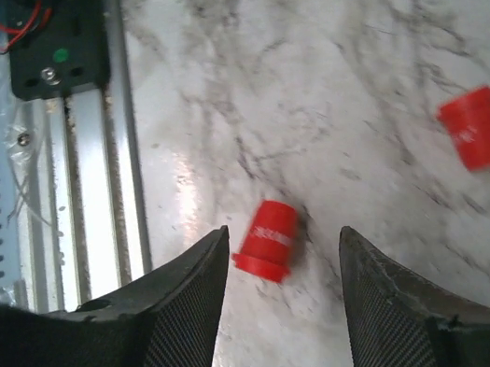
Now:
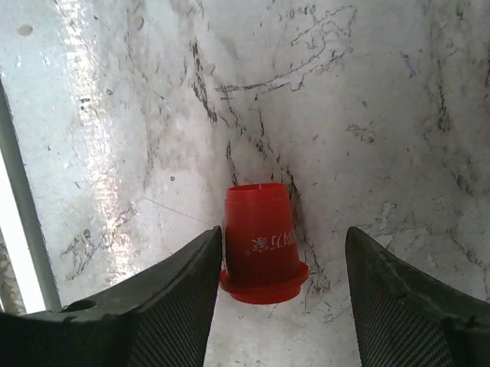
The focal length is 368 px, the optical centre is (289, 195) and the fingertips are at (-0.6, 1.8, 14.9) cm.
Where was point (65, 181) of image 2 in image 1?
[167, 226]
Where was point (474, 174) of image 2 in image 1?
[446, 191]
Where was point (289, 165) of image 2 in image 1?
[303, 201]
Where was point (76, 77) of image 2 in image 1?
[176, 165]
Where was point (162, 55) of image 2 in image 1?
[221, 146]
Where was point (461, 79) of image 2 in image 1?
[412, 129]
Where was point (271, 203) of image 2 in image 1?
[283, 212]
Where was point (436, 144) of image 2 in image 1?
[406, 174]
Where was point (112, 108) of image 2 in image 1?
[195, 179]
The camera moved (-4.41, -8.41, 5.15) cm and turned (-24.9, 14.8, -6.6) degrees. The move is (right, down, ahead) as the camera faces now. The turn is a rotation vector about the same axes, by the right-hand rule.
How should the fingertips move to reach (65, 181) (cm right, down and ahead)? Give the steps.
Match in image 1: (167, 226)
Lens distortion: small
Corrected for the turn = (167, 226) rotated by (24.9, -14.8, 6.6) degrees = (40, 28)
Shift in y = 28 − 181 = -153 px
Pixels from centre = 28 − 195 = -167 px
Depth = (focal length × move down − pixels from centre × move ahead) ÷ shift = (368 × (-8.41) − (-167) × 5.15) ÷ (-153) = (-3094.88 − (-860.05)) ÷ (-153) = -2234.83 ÷ (-153) = 14.6 cm
Right of the camera = (x − centre x) × depth ÷ focal length = (65 − 289) × 14.6 ÷ 368 = -8.9 cm
Down from the camera = (y − centre y) × depth ÷ focal length = (181 − 195) × 14.6 ÷ 368 = -0.6 cm
Offset = (right, down, depth) − fingertips = (-8.9, -0.6, 14.6) − (-0.6, 1.8, 14.9) = (-8.3, -2.4, -0.3) cm
Between the fingers? no
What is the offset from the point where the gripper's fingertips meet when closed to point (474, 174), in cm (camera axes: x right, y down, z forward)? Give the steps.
Match in image 1: (446, 191)
Lens distortion: small
Corrected for the turn = (446, 191) rotated by (24.9, -14.8, 6.6) degrees = (360, 40)
Shift in y = 40 − 174 = -134 px
Pixels from centre = 40 − 195 = -155 px
Depth = (focal length × move down − pixels from centre × move ahead) ÷ shift = (368 × (-8.41) − (-155) × 5.15) ÷ (-134) = (-3094.88 − (-798.25)) ÷ (-134) = -2296.63 ÷ (-134) = 17.1 cm
Right of the camera = (x − centre x) × depth ÷ focal length = (474 − 289) × 17.1 ÷ 368 = 8.6 cm
Down from the camera = (y − centre y) × depth ÷ focal length = (174 − 195) × 17.1 ÷ 368 = -1.0 cm
Offset = (right, down, depth) − fingertips = (8.6, -1.0, 17.1) − (-0.6, 1.8, 14.9) = (9.2, -2.8, 2.2) cm
Between the fingers? no
